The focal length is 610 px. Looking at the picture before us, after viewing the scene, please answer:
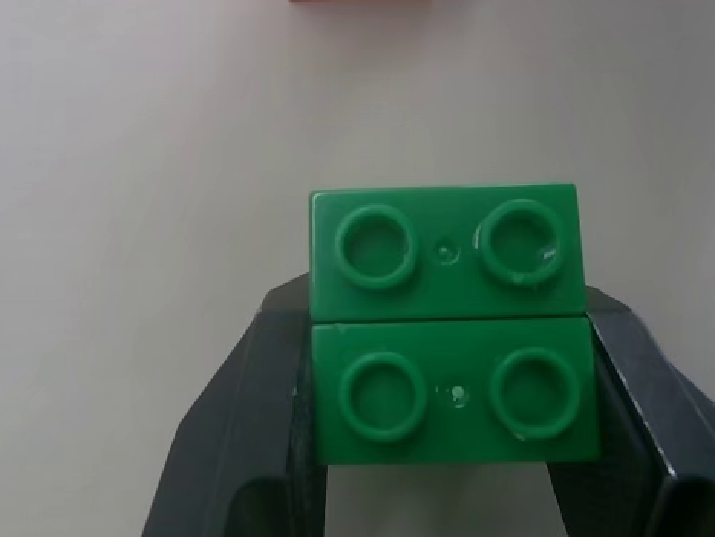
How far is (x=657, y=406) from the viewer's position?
0.212 feet

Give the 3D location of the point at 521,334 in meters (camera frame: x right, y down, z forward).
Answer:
(0.020, 0.008, 0.073)

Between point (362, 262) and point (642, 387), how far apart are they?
0.117 ft

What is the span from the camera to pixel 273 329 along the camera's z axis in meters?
0.076

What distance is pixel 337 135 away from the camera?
125mm

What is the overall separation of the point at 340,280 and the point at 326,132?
0.188ft

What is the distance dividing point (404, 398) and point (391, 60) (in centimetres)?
8.4

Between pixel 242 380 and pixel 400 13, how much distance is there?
0.321ft

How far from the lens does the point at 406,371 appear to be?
0.070 meters

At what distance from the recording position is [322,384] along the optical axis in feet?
0.242

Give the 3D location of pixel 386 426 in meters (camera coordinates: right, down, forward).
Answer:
(0.003, 0.019, 0.072)

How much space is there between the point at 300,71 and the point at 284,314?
0.070m

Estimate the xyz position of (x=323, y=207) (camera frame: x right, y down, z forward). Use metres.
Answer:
(-0.004, -0.008, 0.078)

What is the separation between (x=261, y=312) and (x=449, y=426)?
28 millimetres

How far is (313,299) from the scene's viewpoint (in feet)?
0.253

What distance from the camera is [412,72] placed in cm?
12.9

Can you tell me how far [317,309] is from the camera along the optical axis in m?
0.076

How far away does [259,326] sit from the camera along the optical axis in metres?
0.077
